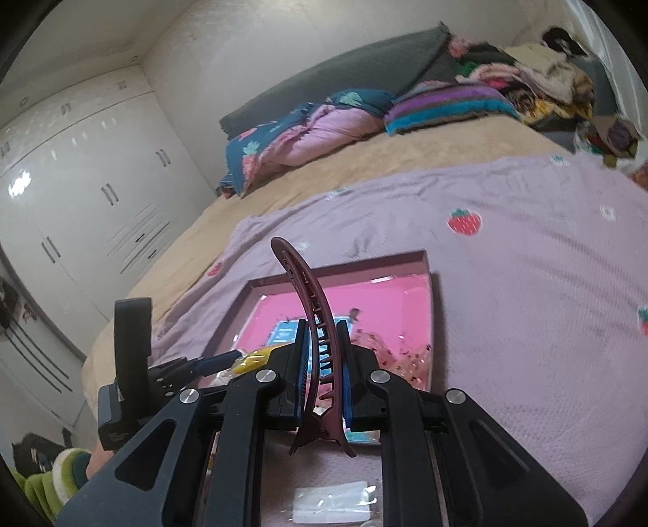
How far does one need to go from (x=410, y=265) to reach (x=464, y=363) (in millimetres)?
150

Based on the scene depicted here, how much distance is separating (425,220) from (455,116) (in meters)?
0.78

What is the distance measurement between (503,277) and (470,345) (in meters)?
0.10

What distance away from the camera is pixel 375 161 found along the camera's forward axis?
77.8 centimetres

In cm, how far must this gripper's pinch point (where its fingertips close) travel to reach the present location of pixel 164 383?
17.0

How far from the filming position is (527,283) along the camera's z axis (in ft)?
0.70

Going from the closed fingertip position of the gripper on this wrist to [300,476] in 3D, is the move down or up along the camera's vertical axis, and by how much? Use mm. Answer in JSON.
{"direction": "down", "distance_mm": 163}

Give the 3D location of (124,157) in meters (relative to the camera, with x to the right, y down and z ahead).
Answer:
(-1.964, -1.088, 1.718)

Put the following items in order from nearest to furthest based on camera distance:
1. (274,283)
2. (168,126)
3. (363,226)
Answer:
(274,283) < (363,226) < (168,126)

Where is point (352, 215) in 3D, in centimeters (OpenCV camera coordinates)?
(6.6, -10.9, 51.7)

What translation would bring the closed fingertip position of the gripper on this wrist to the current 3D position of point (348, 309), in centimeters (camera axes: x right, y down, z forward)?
(3.5, 2.0, 19.7)

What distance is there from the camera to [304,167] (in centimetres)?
119.3

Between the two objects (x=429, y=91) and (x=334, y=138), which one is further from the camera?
(x=334, y=138)

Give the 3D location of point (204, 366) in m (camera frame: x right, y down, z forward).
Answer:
(-0.125, 0.107, 0.230)

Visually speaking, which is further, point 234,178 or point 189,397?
point 234,178

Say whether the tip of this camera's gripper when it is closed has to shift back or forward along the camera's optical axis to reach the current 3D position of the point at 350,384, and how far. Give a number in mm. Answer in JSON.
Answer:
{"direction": "back", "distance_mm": 53}

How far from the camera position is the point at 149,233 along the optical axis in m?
2.00

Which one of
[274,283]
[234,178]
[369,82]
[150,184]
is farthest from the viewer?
[150,184]

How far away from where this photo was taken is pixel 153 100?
1943mm

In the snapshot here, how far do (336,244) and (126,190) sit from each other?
7.887ft

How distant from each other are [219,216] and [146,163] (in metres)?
1.67

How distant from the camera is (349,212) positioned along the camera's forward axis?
21.06 inches

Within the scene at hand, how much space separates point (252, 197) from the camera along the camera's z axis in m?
1.21

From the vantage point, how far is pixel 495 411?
0.475ft

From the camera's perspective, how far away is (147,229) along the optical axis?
197.9cm

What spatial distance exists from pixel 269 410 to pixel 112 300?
2350 mm
